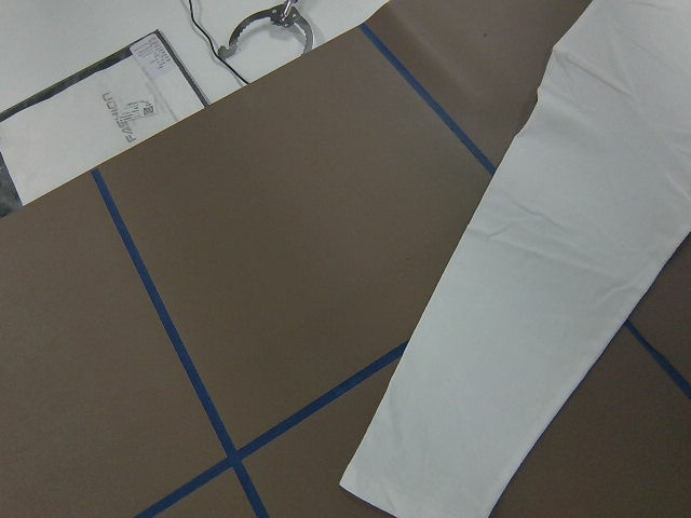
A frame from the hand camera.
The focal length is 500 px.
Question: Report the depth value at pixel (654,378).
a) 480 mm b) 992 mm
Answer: a

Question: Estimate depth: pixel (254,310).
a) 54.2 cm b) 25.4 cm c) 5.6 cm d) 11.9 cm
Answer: a

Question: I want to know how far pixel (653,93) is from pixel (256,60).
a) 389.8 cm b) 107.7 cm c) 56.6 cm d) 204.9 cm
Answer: c

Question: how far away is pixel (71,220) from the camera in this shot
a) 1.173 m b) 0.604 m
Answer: b

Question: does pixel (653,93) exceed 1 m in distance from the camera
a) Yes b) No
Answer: b

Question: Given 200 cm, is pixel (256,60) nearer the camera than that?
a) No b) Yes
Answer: b

